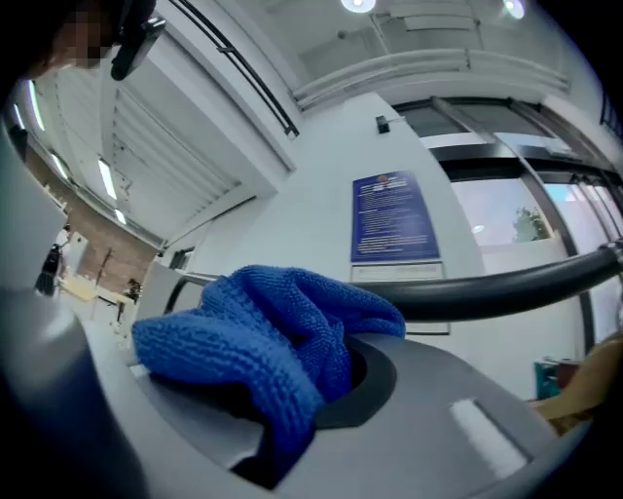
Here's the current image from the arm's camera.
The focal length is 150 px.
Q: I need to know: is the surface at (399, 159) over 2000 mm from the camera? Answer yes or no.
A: No.
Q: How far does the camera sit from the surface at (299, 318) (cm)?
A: Maybe 7.2 cm.
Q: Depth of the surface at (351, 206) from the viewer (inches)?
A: 25.7 in from the camera.
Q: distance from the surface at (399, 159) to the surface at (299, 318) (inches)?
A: It's about 35.0 in.
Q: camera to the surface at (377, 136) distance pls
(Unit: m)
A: I'd estimate 0.840 m.
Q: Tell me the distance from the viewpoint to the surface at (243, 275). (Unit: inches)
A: Close to 3.0 in.
